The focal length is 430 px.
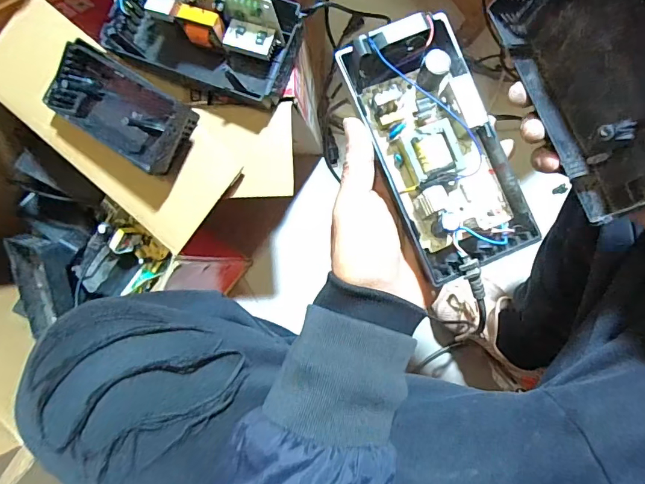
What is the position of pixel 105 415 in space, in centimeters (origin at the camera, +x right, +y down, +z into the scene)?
(-12.9, 10.4, 28.3)

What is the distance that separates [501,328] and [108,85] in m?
0.60

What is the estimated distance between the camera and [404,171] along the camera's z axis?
29.5cm

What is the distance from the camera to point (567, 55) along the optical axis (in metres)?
0.27

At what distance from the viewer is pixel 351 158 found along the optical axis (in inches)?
11.13

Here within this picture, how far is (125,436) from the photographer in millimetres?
282

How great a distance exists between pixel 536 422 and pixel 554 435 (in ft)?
0.04

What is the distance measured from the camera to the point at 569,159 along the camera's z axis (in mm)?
262

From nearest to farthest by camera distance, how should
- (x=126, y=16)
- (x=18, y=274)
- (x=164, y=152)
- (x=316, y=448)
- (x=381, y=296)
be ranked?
(x=316, y=448), (x=381, y=296), (x=164, y=152), (x=126, y=16), (x=18, y=274)

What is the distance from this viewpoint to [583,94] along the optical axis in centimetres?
26.2

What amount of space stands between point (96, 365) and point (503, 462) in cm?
28.1

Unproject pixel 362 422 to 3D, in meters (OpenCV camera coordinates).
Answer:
(0.026, 0.110, 0.269)

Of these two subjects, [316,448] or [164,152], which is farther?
[164,152]

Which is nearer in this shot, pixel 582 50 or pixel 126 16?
pixel 582 50

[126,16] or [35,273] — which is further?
[35,273]

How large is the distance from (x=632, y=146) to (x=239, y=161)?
0.42 metres

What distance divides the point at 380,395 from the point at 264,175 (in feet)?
1.13

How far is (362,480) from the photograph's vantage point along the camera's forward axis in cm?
25.2

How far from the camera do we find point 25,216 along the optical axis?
0.81 metres

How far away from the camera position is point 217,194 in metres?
0.54

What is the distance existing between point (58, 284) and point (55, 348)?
1.360 feet

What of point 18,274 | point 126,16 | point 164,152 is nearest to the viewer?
point 164,152

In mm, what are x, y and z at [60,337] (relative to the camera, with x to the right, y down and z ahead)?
(-165, 60, 299)
